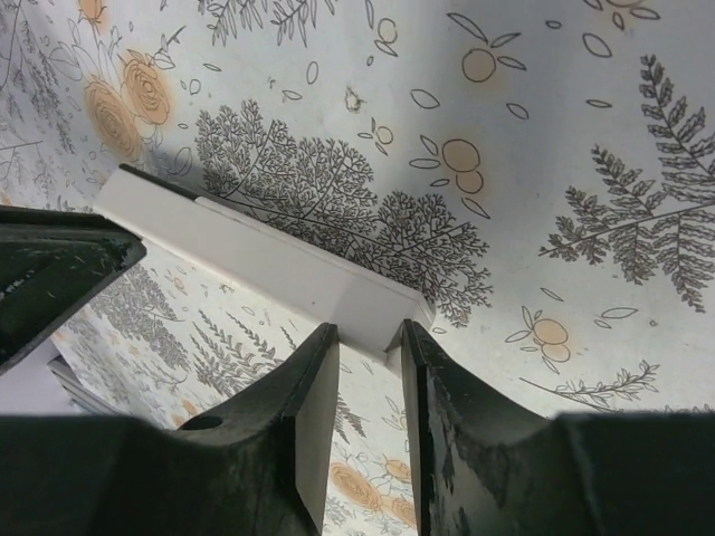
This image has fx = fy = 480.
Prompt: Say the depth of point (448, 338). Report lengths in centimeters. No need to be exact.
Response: It's about 17 cm away.

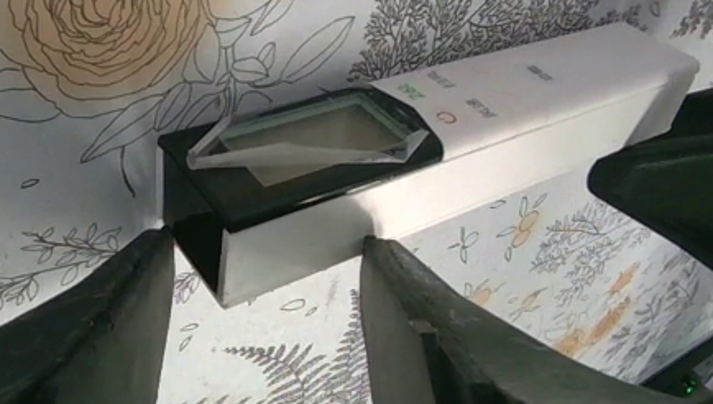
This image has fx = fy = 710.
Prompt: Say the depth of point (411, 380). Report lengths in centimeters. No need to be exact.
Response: It's about 11 cm away.

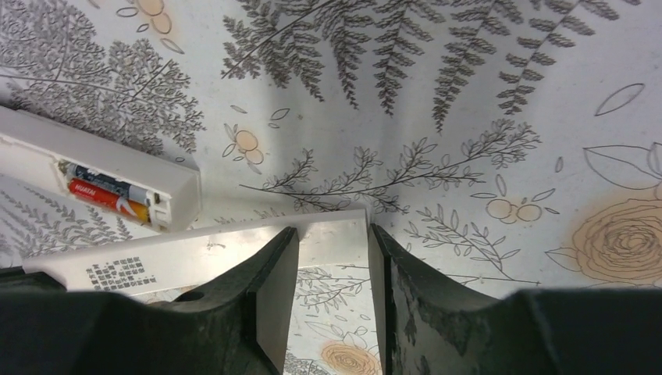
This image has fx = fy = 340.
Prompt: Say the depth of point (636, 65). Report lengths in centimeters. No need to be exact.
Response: It's about 9 cm away.

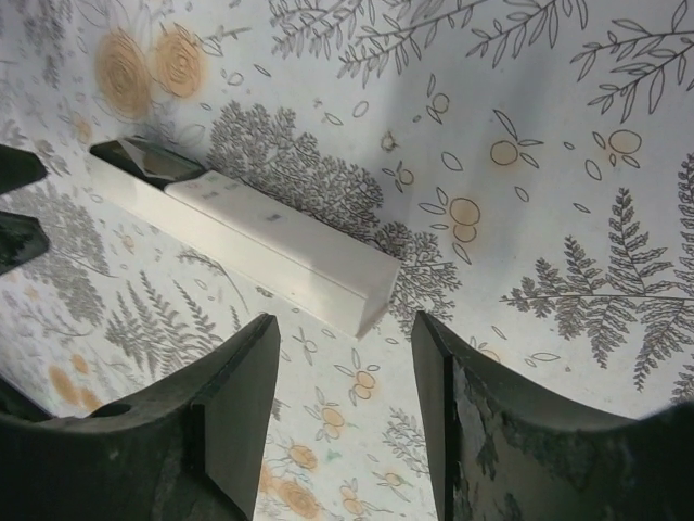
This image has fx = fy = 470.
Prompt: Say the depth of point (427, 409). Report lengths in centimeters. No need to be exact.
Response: It's about 12 cm away.

